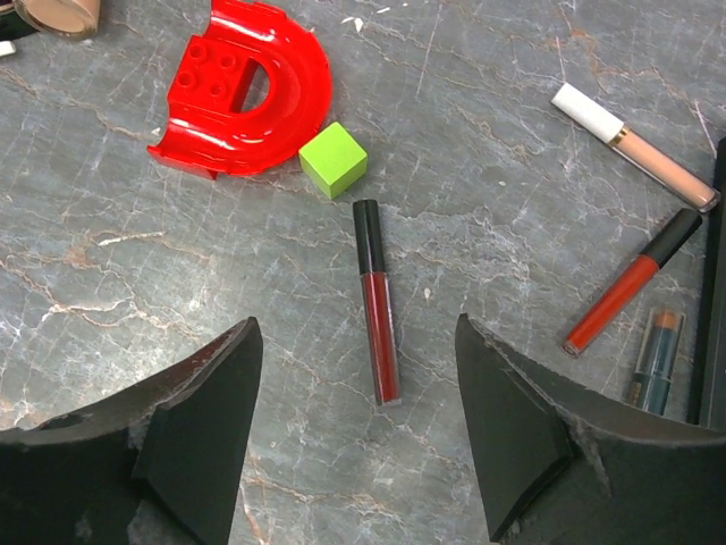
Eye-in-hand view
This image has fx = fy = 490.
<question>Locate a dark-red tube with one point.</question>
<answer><376, 301></answer>
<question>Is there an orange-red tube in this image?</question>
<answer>Yes</answer>
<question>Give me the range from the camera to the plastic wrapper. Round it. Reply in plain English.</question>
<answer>This image doesn't seem to have a plastic wrapper in it.</answer>
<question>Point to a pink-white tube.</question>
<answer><633, 145></answer>
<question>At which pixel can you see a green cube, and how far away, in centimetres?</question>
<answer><332, 159>, 24cm</answer>
